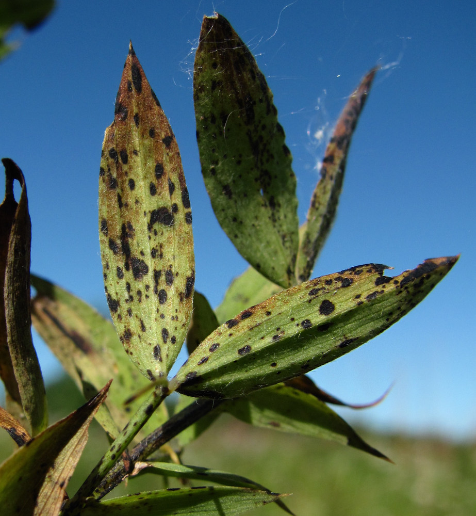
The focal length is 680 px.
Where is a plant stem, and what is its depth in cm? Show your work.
Location: (157, 441)
Edges: (93, 493), (216, 399)
Apparent span = √((216 - 93)² + (493 - 399)²) = 155 px
Real span ≈ 2.2 cm
Depth = focal length · real span / apparent span = 680 · 2.2 / 155 = 9.7 cm
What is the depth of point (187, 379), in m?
0.08
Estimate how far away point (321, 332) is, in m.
0.08
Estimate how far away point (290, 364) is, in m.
0.08
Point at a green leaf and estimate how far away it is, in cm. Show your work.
Location: (145, 228)
Edges: (130, 48), (156, 375)
Apparent span = √((156 - 130)² + (375 - 48)²) = 328 px
Real span ≈ 4.2 cm
Depth = focal length · real span / apparent span = 680 · 4.2 / 328 = 8.7 cm
